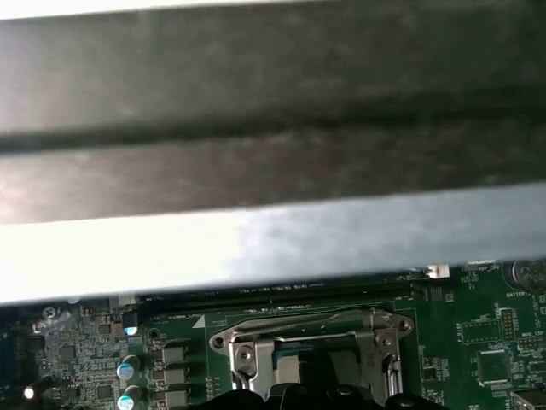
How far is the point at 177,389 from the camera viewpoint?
0.528 ft

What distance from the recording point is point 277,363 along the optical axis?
0.531ft

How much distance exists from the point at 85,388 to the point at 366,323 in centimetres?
14.4

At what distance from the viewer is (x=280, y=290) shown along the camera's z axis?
17.0 cm

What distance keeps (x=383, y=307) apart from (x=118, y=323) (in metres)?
0.134

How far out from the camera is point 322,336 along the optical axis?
0.164 metres

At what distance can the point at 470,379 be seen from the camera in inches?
6.77

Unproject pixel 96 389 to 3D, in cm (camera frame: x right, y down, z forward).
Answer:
(-8.8, 8.9, 16.6)

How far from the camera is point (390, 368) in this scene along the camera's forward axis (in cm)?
16.5

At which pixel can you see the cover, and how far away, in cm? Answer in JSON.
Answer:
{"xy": [256, 352], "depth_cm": 16.2}

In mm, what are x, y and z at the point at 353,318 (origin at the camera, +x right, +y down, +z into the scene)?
(40, 55, 169)

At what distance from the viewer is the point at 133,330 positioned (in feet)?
0.533

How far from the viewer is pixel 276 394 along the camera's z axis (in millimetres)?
98

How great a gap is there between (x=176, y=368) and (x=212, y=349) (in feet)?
0.061

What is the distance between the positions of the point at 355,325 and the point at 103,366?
127 millimetres
